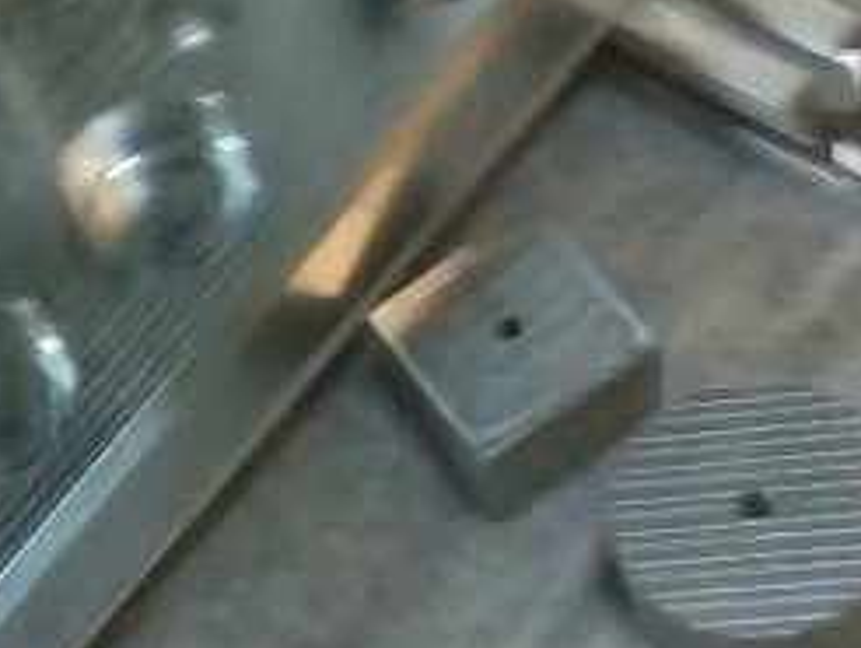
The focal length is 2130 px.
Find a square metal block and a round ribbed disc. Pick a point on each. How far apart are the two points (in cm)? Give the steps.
Square metal block: pixel (526, 362), depth ~ 39.2 cm
Round ribbed disc: pixel (757, 499), depth ~ 37.1 cm
Gap across the image ~ 4.4 cm
Depth gap = 39.2 - 37.1 = 2.1 cm
Total distance = sqrt(gap across the image**2 + depth gap**2) = sqrt(4.4**2 + 2.1**2) = 4.9 cm
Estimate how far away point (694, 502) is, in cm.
37.4
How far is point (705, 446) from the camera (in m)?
0.378
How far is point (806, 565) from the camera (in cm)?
36.4
